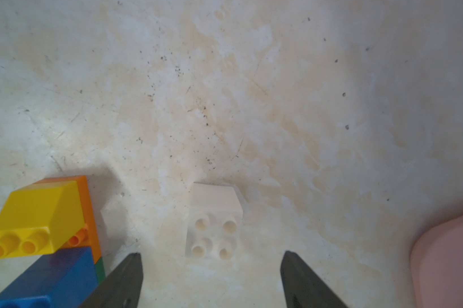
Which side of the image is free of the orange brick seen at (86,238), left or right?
right
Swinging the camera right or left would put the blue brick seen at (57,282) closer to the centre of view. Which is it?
left
